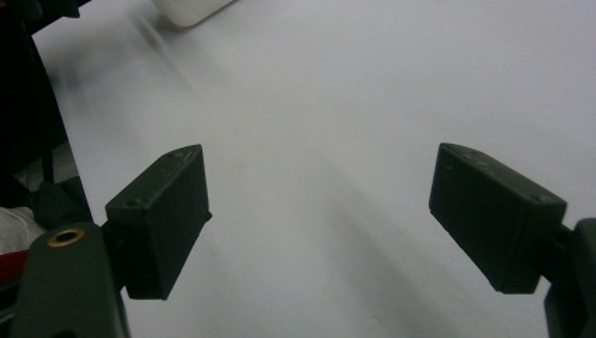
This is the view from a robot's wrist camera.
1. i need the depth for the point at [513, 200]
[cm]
7.0
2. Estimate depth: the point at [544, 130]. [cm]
16.7
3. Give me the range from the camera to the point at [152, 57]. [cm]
32.1
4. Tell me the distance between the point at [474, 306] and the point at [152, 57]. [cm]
34.7
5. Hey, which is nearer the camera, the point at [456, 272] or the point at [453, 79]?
point at [456, 272]
